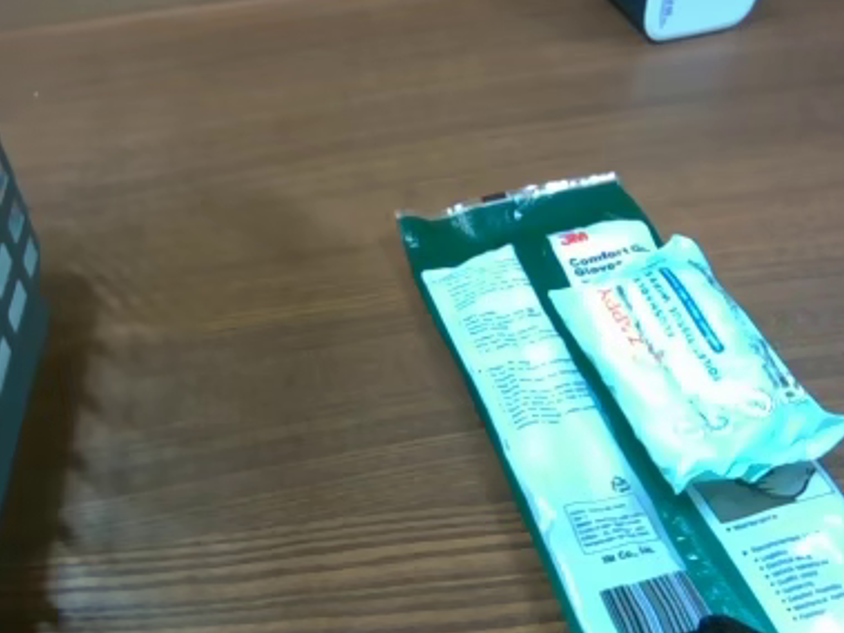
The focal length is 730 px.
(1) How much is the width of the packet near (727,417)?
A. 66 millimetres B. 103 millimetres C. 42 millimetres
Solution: A
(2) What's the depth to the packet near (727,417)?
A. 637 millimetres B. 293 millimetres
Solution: B
